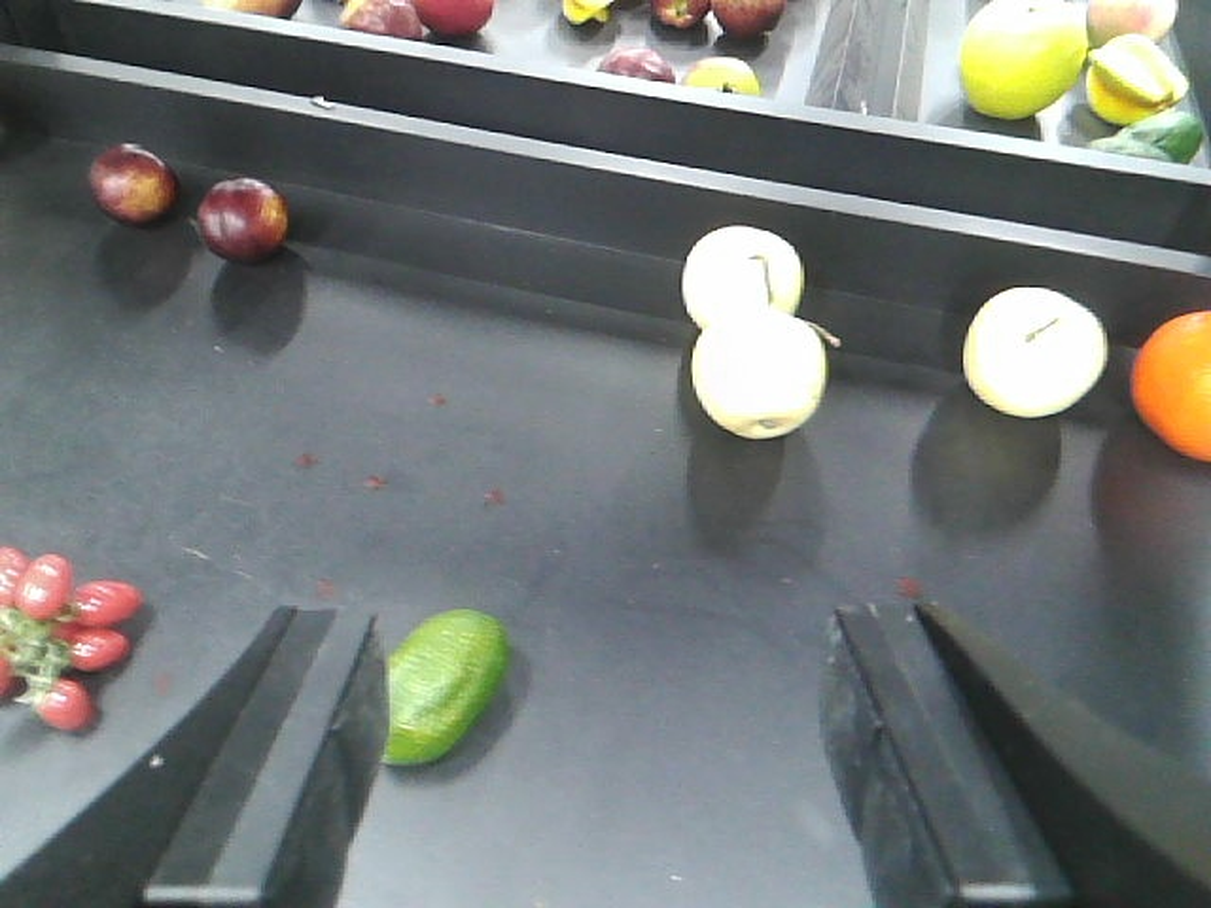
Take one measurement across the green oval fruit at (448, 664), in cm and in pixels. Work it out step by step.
Actual span ≈ 6.8 cm
Edges: (443, 756), (452, 609)
Span in the image = √((452 − 443)² + (756 − 609)²) = 147 px
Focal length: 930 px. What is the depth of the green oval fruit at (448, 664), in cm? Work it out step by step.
Depth = focal length × actual span / span in the image = 930 × 6.8 / 147 = 43.0 cm
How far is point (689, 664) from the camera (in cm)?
49.9
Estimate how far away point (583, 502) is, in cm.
57.5
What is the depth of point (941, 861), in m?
0.078
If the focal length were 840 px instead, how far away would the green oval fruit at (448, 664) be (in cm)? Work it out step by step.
Depth = focal length × actual span / span in the image = 840 × 6.8 / 147 = 38.9 cm
